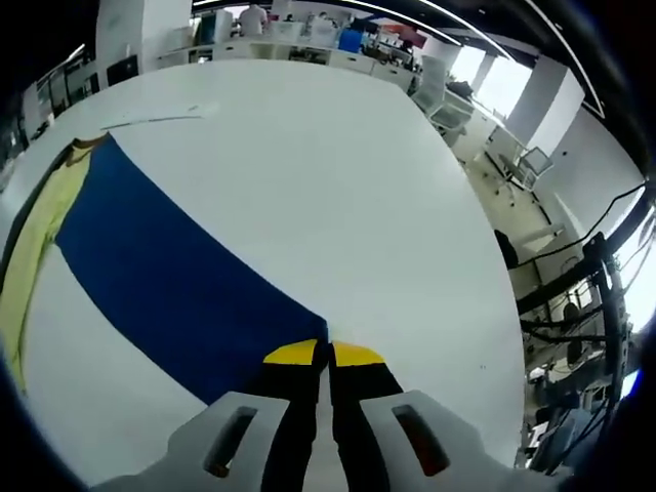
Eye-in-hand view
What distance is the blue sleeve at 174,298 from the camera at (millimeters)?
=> 119 mm
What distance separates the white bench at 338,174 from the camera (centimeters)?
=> 22.1 cm
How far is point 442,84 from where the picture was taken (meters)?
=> 1.212 m
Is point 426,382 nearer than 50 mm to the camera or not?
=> no
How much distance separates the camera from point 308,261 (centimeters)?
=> 15.8 cm
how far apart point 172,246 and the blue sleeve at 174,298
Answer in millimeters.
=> 43 mm
